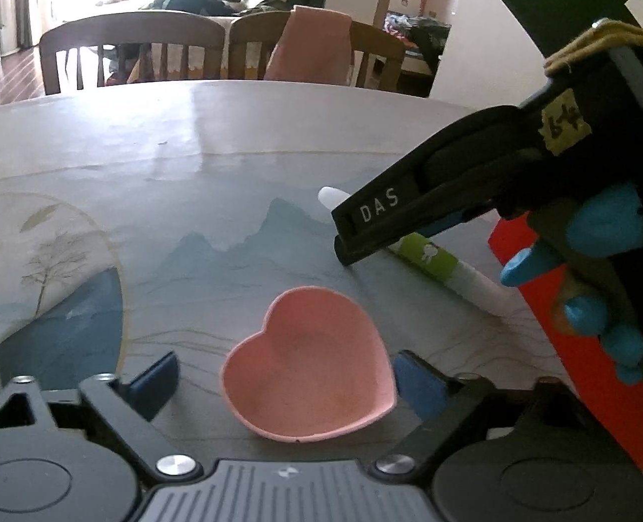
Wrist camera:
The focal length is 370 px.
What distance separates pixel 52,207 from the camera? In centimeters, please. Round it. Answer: About 20 cm.
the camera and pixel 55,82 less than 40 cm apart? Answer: nope
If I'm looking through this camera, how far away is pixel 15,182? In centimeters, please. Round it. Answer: 21 cm or so.
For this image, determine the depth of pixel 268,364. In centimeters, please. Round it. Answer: 15 cm from the camera.
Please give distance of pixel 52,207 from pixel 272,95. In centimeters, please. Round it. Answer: Around 26 cm.
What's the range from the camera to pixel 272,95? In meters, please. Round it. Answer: Estimated at 0.38 m.
